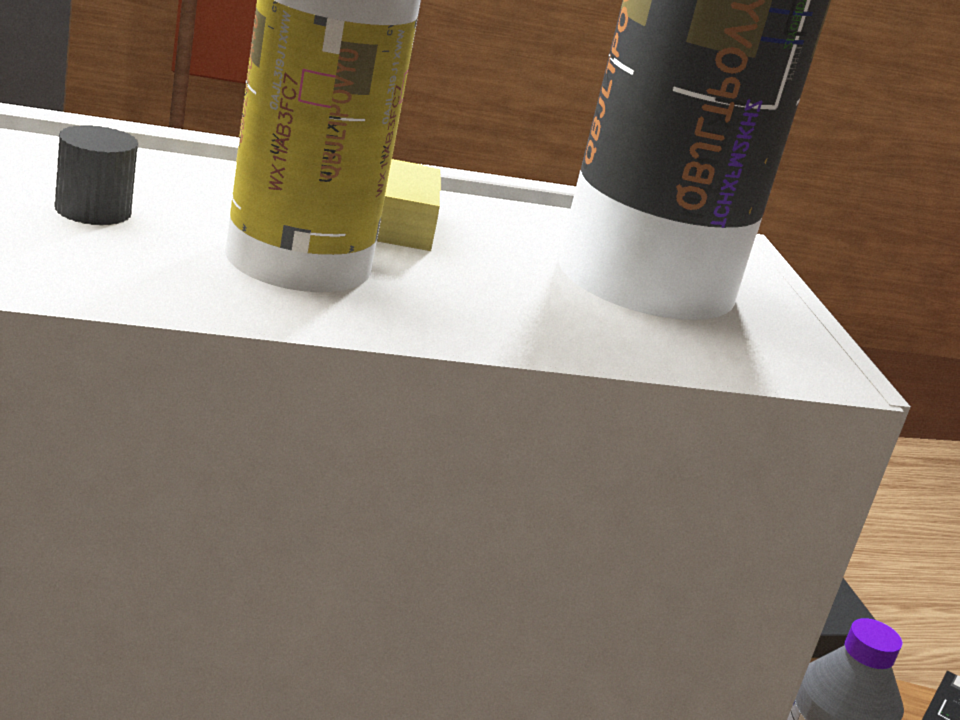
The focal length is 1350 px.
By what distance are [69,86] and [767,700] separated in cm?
289.6

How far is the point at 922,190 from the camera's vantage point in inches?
141.06

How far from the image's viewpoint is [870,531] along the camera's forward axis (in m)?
1.192

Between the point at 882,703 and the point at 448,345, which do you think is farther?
the point at 882,703

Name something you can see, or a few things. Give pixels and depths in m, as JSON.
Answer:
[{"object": "cap", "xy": [95, 174], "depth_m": 0.494}]

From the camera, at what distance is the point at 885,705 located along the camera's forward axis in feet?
2.580

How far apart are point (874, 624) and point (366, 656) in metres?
0.396

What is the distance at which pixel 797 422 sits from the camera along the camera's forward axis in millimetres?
498

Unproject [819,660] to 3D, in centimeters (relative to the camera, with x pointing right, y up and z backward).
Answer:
(20.4, -18.1, -81.5)

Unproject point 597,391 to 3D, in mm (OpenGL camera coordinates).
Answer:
(42, -11, -478)

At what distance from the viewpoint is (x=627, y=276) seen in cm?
53.1

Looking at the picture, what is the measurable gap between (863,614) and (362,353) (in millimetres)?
691

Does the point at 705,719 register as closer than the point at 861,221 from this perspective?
Yes

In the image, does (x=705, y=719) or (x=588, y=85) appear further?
(x=588, y=85)

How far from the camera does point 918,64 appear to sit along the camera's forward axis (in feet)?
11.199

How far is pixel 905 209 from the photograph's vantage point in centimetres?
360.2

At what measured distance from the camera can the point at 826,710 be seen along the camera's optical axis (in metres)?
0.788

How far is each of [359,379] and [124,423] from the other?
8.0cm
